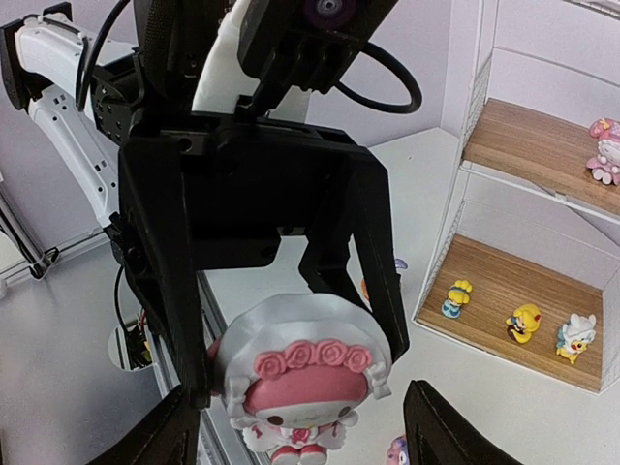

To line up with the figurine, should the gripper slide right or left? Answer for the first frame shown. Right.
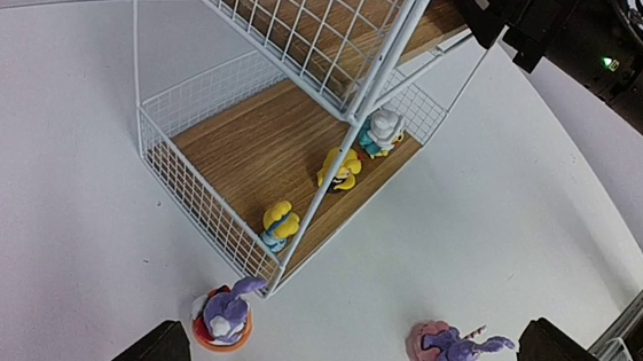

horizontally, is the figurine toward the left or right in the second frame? Right.
